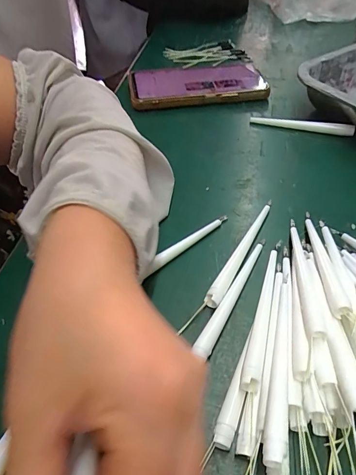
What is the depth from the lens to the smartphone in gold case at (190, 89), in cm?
42.9
